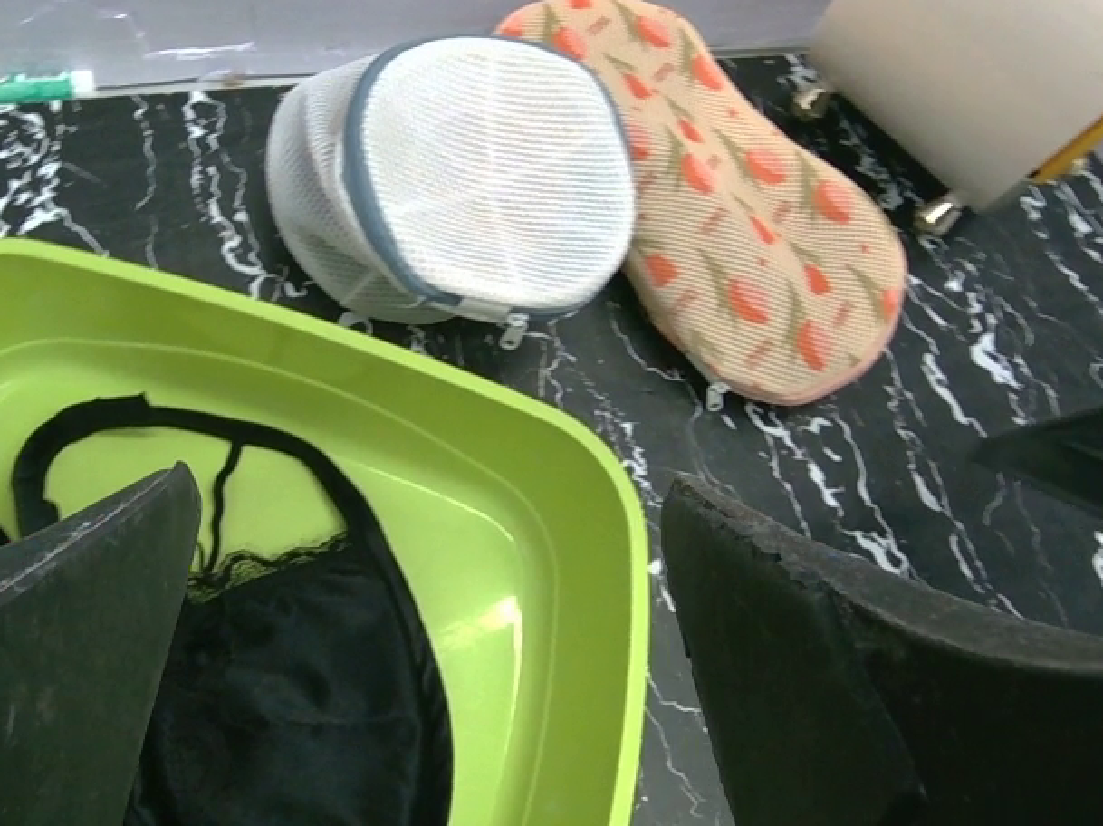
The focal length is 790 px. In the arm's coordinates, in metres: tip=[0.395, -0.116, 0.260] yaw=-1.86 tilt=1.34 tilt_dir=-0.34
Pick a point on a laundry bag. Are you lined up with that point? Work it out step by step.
Laundry bag: pixel (451, 191)
Where the gripper would land if lowered straight down: (323, 657)
Offset right in the image ~ 0.041 m
Offset up in the image ~ 0.208 m
Image right, in the arm's axes = (cos(yaw), sin(yaw)) = (cos(-1.86), sin(-1.86)) = (-0.285, -0.958)
Image up, in the arm's axes = (-sin(yaw), cos(yaw)) = (0.958, -0.285)
Move = offset right * image right + offset up * image up = 0.041 * (-0.285, -0.958) + 0.208 * (0.958, -0.285) = (0.188, -0.099) m
Target = tip + move = (0.395, -0.116) + (0.188, -0.099) = (0.583, -0.215) m
Distance to move = sqrt(0.188**2 + (-0.099)**2) = 0.212 m
Lined up (within 0.02 m)? 0.212 >= 0.02, so no
